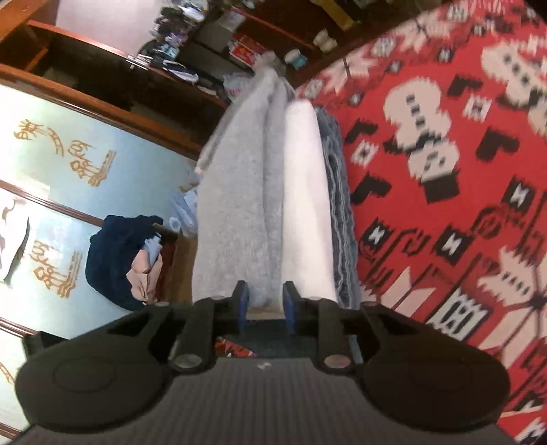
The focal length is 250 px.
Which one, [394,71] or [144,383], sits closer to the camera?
[144,383]

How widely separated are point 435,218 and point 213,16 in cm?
224.2

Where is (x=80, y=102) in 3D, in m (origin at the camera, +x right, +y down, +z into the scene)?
(-1.748, -1.176, 1.753)

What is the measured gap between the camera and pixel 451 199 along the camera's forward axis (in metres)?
0.129

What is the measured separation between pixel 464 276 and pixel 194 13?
2.179 meters

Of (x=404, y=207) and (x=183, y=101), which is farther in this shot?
(x=183, y=101)

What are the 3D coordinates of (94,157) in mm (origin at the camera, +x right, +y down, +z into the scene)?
(-1428, -579, 1756)

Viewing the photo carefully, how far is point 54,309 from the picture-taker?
4.317 ft

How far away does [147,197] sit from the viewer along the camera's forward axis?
1.994 m

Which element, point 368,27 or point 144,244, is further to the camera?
point 144,244

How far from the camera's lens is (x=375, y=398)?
4.0 cm

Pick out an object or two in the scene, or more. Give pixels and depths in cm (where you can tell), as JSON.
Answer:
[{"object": "grey garment", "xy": [239, 205]}, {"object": "red patterned cloth", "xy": [444, 171], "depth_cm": 13.7}, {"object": "blue garment", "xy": [342, 212]}]

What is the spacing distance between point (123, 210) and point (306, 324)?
209.5cm

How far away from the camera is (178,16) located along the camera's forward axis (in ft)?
4.754

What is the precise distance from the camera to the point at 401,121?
0.175 meters

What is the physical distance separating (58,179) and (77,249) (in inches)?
23.23

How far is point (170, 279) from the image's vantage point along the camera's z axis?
145.3 cm

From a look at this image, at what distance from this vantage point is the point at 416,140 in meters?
0.160
